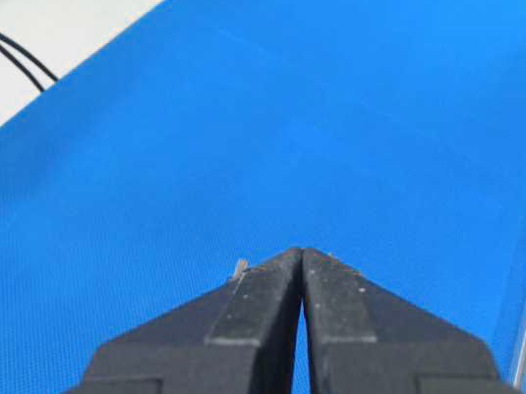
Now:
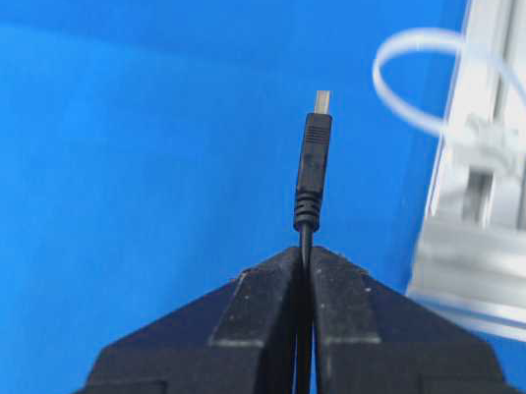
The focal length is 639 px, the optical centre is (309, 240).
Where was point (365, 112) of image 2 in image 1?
out of view
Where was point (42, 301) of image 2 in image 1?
out of view
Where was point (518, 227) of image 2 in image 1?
out of view
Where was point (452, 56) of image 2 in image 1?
out of view
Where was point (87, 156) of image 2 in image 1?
out of view
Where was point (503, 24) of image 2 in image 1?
out of view
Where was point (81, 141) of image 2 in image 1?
out of view
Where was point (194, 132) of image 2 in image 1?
out of view
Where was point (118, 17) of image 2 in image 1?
out of view
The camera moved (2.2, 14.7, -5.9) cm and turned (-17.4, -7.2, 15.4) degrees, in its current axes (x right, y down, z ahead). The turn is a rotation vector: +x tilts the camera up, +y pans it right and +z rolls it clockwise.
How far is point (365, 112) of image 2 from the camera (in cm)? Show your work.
Match in image 1: out of view, so can't triangulate
Depth ≈ 26.0 cm
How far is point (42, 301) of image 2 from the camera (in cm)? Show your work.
Match in image 1: out of view, so can't triangulate
Depth ≈ 23.2 cm
